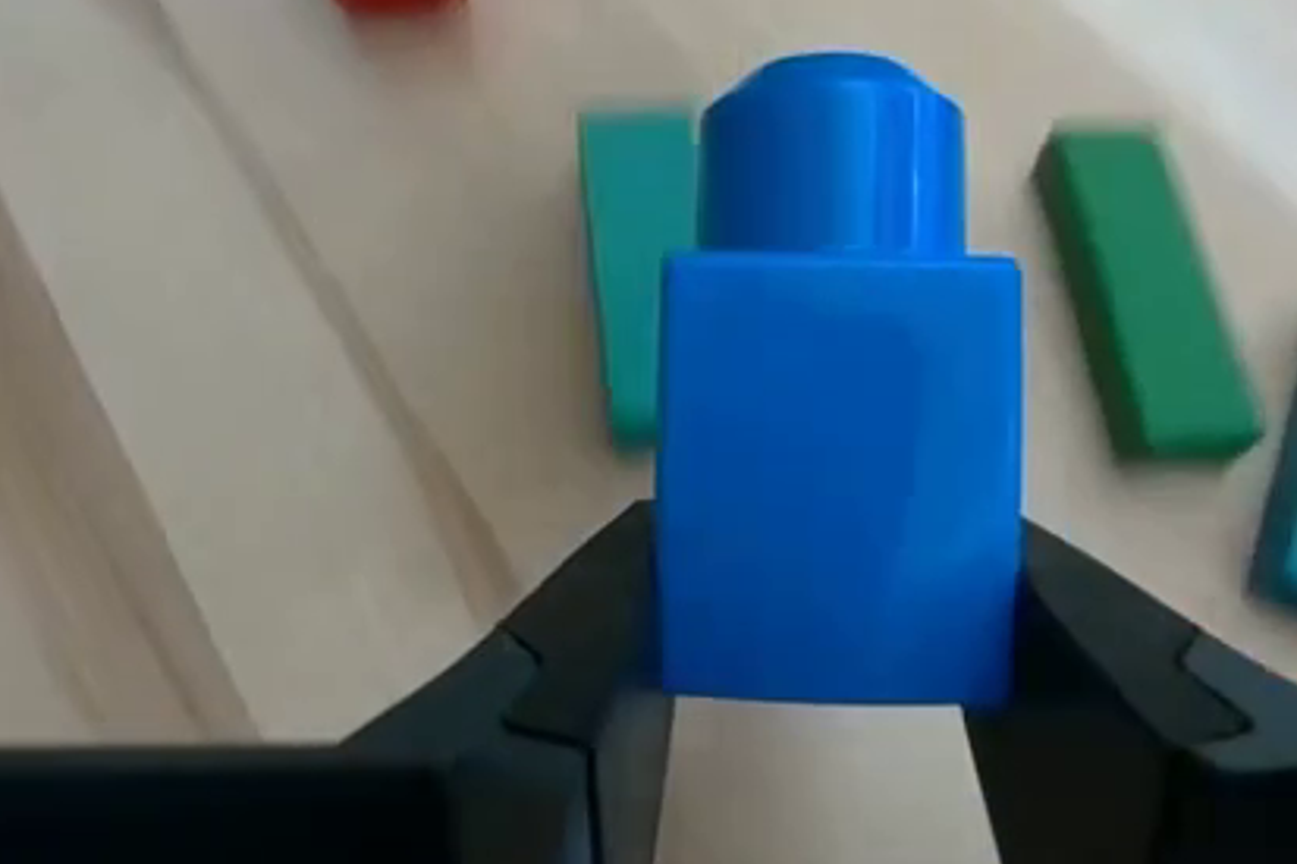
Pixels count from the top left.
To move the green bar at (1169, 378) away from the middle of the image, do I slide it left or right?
right
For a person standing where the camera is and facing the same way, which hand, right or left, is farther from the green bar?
left
